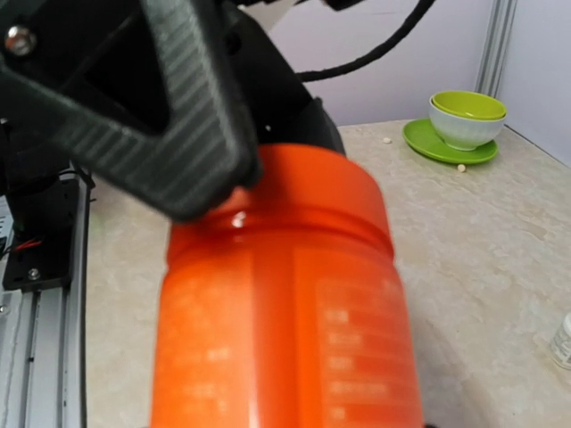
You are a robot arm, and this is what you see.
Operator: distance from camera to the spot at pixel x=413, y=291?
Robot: From the lens, the spot at pixel x=413, y=291 is about 0.428 m away.
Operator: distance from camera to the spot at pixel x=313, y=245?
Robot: From the lens, the spot at pixel x=313, y=245 is about 0.074 m away.
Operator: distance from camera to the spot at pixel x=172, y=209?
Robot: From the lens, the spot at pixel x=172, y=209 is about 0.067 m away.
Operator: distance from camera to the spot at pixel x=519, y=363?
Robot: From the lens, the spot at pixel x=519, y=363 is about 0.354 m away.
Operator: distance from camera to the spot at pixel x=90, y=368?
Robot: From the lens, the spot at pixel x=90, y=368 is about 0.342 m away.
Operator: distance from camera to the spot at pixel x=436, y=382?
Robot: From the lens, the spot at pixel x=436, y=382 is about 0.341 m away.
